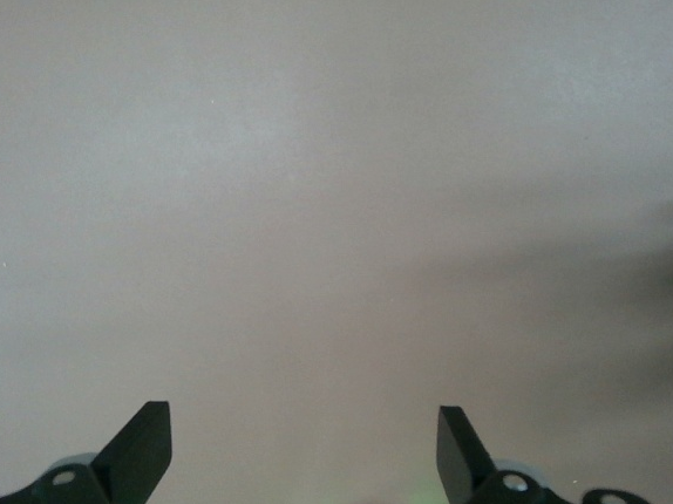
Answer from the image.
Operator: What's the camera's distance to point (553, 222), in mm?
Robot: Point (553, 222) sits about 579 millimeters away.
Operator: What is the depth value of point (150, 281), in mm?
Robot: The depth is 626 millimeters.
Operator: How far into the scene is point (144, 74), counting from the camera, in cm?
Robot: 57.5 centimeters.
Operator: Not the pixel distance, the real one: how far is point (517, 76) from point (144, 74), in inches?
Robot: 18.2 inches or so.
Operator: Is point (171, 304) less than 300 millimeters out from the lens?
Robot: No.
